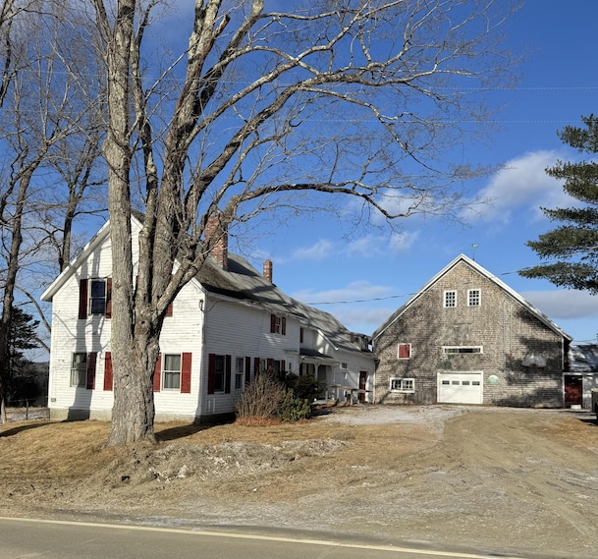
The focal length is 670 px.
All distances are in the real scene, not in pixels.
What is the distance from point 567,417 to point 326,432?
14088 millimetres

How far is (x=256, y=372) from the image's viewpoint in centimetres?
2751

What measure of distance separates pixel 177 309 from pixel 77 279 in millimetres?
4839

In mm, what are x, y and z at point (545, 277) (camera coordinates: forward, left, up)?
(26706, -9858, 78)

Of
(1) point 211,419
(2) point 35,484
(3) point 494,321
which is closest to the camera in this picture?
(2) point 35,484

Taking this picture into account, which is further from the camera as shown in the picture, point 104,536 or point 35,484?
point 35,484

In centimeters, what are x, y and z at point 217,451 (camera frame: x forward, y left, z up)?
(1374, 168, -355)

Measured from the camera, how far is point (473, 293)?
40152 millimetres

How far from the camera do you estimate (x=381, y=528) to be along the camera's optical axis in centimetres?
841

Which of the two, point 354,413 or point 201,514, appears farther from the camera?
point 354,413

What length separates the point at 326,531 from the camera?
8135mm

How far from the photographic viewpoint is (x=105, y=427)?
21.5 meters

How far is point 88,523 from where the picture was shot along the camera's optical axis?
337 inches

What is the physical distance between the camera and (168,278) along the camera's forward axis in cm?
1490

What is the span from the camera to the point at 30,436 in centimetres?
1985

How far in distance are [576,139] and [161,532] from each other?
23058mm

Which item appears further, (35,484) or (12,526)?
(35,484)

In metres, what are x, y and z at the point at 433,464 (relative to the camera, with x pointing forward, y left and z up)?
(14.04, -2.83, -3.89)

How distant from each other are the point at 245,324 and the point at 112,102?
13.6 meters

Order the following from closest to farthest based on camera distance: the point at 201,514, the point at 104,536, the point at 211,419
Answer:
1. the point at 104,536
2. the point at 201,514
3. the point at 211,419

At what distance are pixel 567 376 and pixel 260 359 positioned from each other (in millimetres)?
19616

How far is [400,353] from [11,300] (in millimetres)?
26511

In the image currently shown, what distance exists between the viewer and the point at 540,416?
29241 mm
